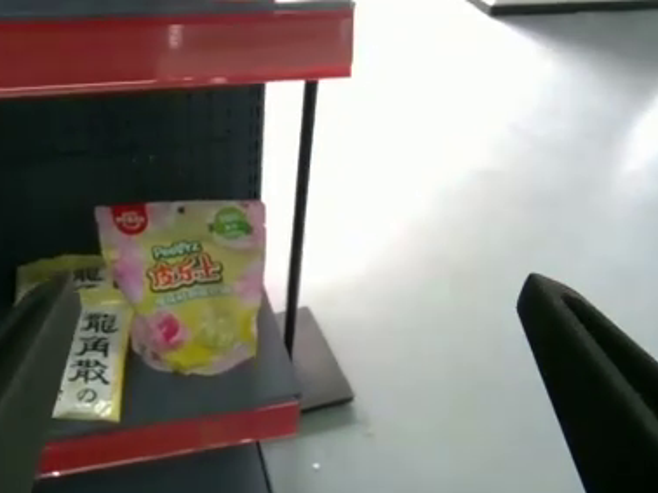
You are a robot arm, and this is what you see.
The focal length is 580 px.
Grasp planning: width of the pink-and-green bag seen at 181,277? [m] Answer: Probably around 0.156 meters.
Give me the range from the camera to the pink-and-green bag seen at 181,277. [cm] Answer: 61.1 centimeters.
